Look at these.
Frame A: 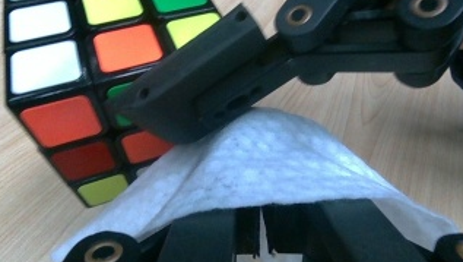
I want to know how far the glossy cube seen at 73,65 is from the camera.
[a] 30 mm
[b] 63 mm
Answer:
[b] 63 mm
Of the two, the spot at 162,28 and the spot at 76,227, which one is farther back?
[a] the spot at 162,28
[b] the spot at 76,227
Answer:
[b] the spot at 76,227
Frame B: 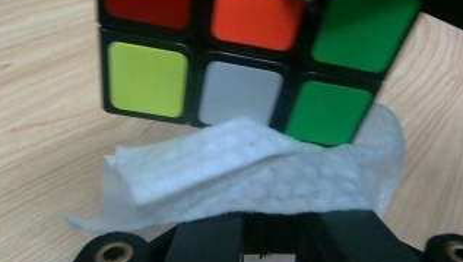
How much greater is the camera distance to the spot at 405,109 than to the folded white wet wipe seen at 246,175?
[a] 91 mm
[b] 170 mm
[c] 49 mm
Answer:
[b] 170 mm
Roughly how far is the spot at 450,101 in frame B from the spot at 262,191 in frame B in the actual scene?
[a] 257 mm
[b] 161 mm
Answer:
[a] 257 mm
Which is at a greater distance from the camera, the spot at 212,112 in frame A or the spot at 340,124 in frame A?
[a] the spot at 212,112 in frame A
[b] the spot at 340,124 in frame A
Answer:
[b] the spot at 340,124 in frame A
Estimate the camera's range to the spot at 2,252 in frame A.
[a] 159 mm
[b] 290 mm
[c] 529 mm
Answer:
[a] 159 mm
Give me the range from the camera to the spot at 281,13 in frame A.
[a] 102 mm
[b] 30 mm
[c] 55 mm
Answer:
[c] 55 mm
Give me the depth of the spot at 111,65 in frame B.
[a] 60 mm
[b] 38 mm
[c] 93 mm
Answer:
[a] 60 mm
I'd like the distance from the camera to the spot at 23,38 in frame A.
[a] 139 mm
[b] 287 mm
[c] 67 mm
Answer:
[c] 67 mm
